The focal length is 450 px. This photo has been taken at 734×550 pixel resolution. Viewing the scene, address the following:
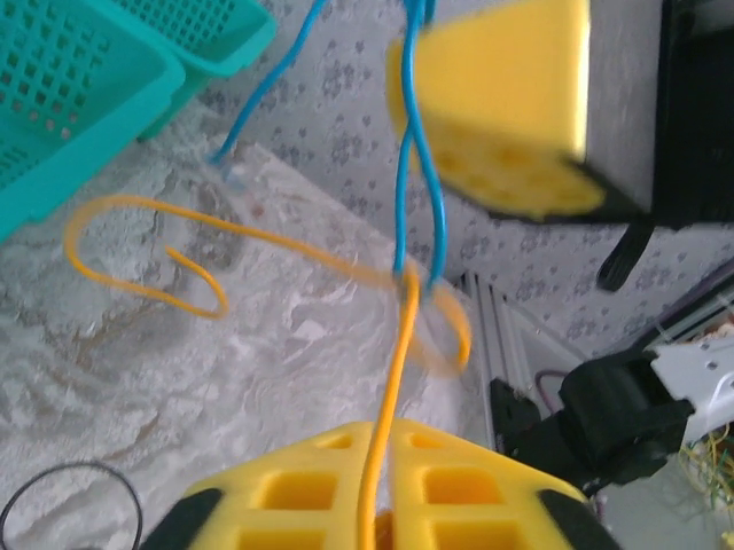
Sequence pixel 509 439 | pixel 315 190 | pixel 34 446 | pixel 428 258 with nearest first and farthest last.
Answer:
pixel 34 446
pixel 509 439
pixel 315 190
pixel 428 258

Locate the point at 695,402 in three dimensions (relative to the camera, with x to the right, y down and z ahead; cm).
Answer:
(23.4, 9.2, 32.2)

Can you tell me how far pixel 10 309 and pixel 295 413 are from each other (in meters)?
0.174

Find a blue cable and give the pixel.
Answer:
(400, 171)

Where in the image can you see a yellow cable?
(397, 368)

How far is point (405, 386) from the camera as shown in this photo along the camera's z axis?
1.312 feet

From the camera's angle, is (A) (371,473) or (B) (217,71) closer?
(A) (371,473)

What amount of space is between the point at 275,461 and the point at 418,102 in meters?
0.072

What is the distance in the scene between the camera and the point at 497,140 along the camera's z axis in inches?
3.65

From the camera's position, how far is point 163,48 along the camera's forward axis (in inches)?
11.85

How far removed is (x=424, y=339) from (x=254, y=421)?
0.749ft

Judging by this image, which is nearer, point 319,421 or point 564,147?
point 564,147

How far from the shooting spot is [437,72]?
8.9 cm

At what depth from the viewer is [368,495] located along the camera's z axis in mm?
64

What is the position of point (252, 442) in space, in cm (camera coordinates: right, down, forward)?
(-7.3, 10.2, 27.3)

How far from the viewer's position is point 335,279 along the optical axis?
44.2 centimetres

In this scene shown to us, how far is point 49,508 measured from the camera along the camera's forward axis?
19.3 centimetres

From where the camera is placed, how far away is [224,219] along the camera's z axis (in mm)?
394

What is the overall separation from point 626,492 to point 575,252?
31.3cm
